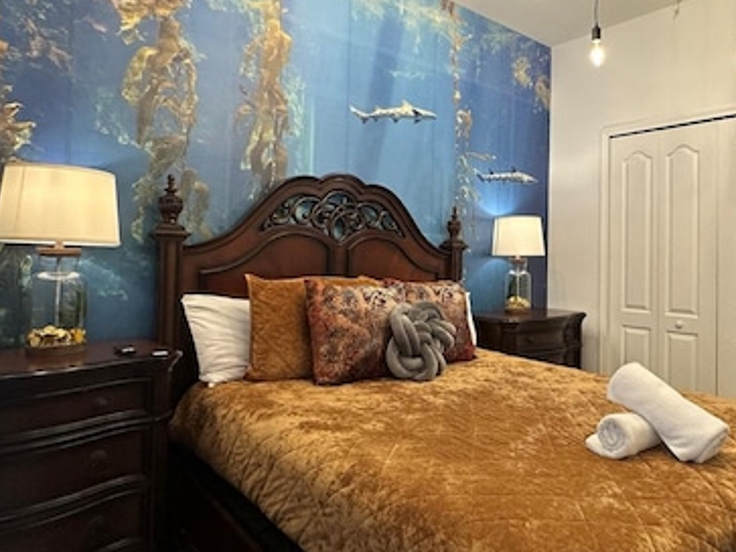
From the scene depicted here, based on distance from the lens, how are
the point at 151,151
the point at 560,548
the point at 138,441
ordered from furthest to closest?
the point at 151,151, the point at 138,441, the point at 560,548

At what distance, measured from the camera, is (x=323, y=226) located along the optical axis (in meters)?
3.01

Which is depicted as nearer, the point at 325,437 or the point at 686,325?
the point at 325,437

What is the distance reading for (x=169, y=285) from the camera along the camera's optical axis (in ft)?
8.47

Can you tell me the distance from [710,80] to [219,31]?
281 cm

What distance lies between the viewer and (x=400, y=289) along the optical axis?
2694 millimetres

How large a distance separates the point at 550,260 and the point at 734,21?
2.01 metres

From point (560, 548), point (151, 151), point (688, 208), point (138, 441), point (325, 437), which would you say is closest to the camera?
point (560, 548)

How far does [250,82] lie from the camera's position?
112 inches

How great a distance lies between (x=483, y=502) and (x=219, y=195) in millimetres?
2059

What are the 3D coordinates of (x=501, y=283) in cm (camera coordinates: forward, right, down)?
(394, 98, 5)

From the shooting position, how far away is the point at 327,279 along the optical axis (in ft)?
9.17

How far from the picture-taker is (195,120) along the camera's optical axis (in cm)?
271

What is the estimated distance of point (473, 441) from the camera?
1.55 metres

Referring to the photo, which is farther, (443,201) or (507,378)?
(443,201)

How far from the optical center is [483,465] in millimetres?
1366

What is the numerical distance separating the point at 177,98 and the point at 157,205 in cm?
49

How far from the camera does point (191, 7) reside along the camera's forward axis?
268 centimetres

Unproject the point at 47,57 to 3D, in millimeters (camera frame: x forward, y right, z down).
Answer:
(2376, -1202, -847)

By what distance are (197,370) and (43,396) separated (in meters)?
0.76

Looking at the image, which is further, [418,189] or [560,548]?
[418,189]

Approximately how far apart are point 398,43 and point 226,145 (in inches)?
49.3

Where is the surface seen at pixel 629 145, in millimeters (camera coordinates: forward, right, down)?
(3581, 1822, -909)
